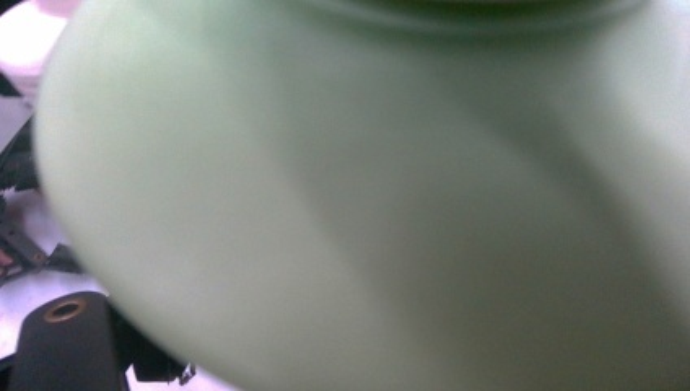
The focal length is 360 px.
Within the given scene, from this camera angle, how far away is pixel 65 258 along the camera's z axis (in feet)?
0.839

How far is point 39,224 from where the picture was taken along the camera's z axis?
0.305 meters

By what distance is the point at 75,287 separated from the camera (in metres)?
0.276

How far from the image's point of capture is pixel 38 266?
245 mm
